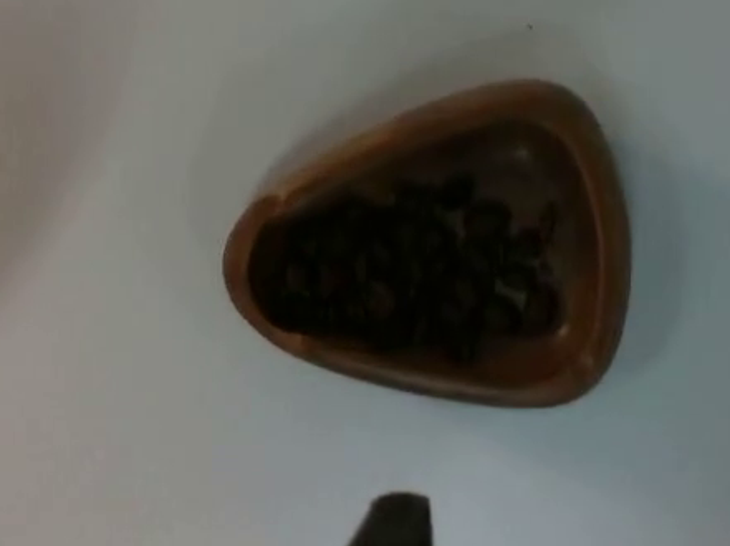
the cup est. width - 0.095 m
